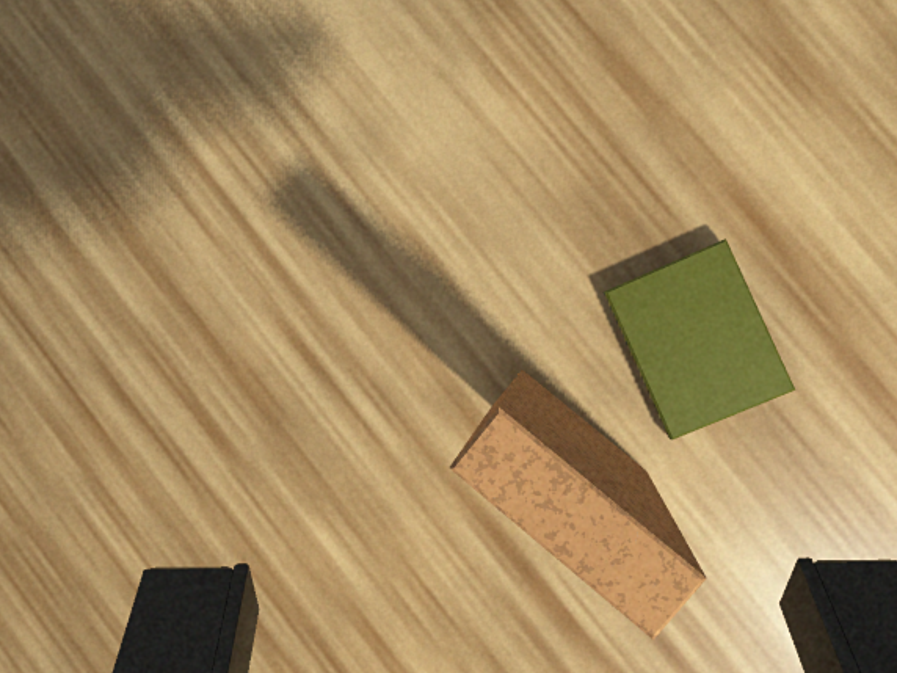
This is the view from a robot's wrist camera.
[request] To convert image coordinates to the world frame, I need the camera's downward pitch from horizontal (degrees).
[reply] 83 deg
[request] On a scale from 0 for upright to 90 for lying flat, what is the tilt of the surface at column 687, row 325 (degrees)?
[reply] 90 deg
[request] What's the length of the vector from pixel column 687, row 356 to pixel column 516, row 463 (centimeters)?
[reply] 11.6 cm
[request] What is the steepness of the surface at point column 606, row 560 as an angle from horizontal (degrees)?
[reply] 0 deg
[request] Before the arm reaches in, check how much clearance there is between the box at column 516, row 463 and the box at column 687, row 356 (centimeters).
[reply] 1.3 cm
